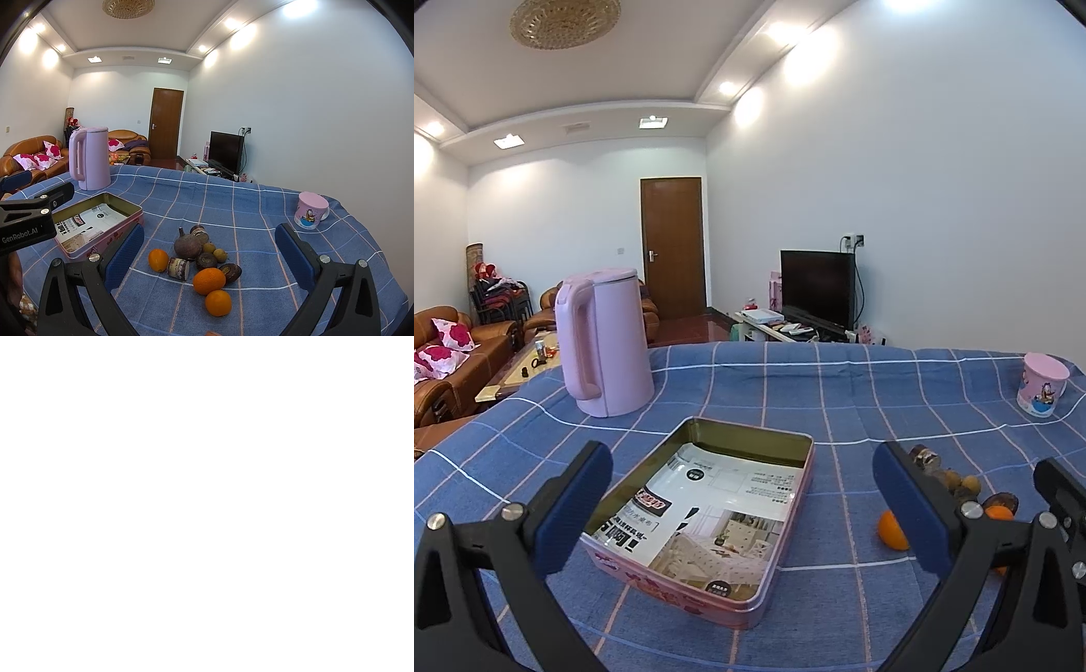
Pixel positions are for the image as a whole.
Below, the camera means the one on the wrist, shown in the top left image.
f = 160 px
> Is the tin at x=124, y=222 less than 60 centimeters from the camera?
Yep
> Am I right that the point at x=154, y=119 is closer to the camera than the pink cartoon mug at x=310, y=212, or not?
Nope
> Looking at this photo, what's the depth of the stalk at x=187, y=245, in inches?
It's 9.8 inches away.
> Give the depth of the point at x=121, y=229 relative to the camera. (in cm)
Close to 25.5 centimeters.
